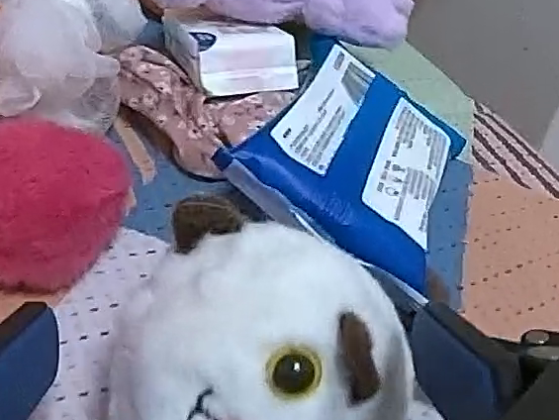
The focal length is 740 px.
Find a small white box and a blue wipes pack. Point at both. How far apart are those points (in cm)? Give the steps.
Small white box: pixel (228, 56), depth: about 29.3 cm
Blue wipes pack: pixel (354, 163), depth: about 25.7 cm
Gap across the image: about 6.1 cm
Depth gap = 29.3 - 25.7 = 3.6 cm
Total distance = sqrt(gap across the image^2 + depth gap^2) = sqrt(6.1^2 + 3.6^2) = 7.1 cm
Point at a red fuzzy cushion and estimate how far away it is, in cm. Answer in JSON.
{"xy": [30, 199], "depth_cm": 21.3}
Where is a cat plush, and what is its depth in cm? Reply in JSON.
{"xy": [260, 361], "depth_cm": 13.4}
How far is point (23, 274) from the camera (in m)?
0.215
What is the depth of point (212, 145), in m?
0.280
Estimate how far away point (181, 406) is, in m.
0.136
